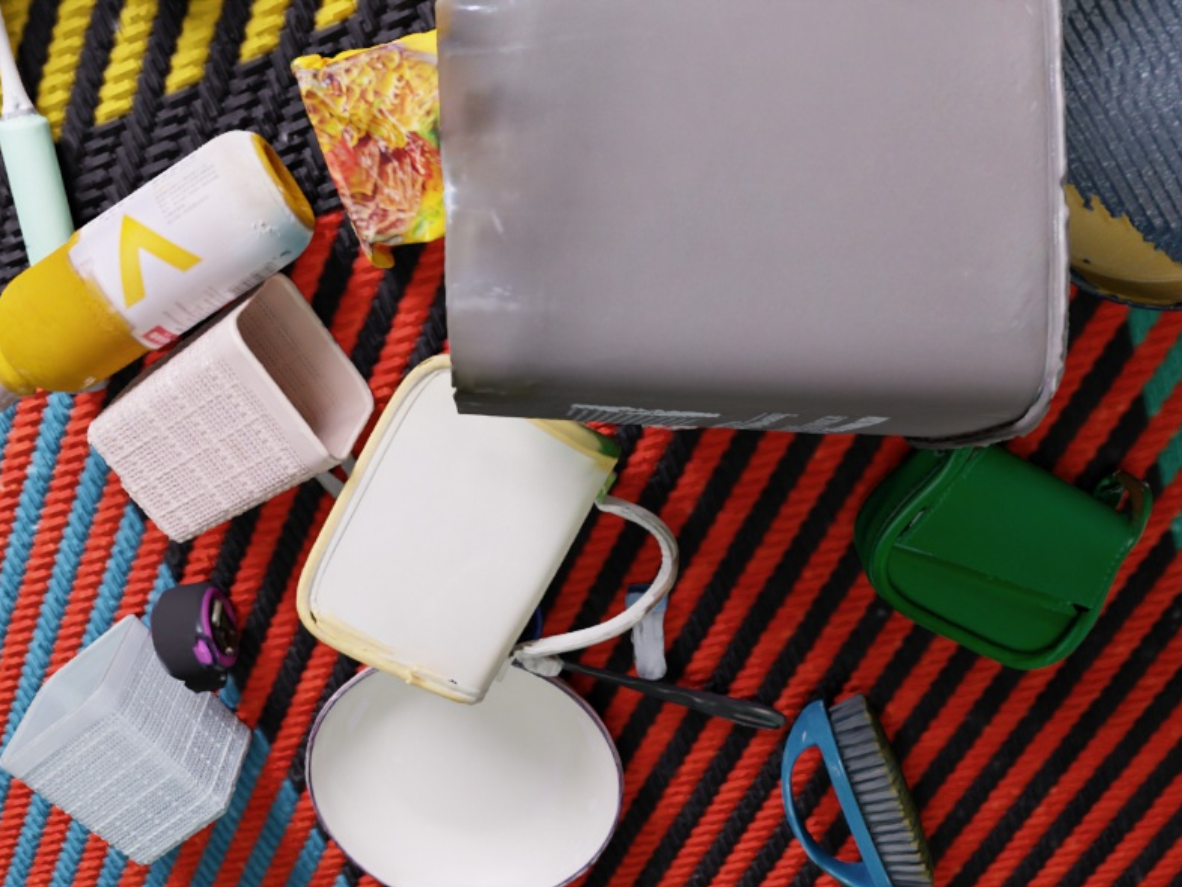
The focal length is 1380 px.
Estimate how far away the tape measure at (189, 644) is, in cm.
80.3
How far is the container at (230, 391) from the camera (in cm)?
72.0
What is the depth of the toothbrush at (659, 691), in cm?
79.3
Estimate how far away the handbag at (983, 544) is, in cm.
72.9
